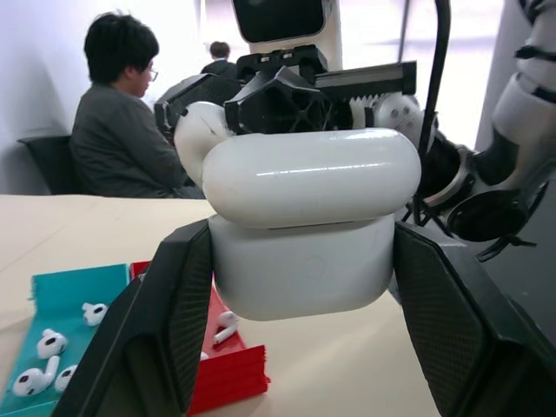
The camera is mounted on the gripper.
depth excess of the spot at <35, 361> over the spot at <399, 262> - 15.8 cm
farthest of the spot at <18, 354> and the open case @ <304, 226> - the spot at <18, 354>
camera range to the spot at <280, 112> - 12.5 cm
range to the spot at <201, 338> - 8.1 cm
depth gap the spot at <314, 89> vs the spot at <373, 235> - 5.2 cm
dist the spot at <373, 235> to the open case @ <304, 226> - 1.9 cm
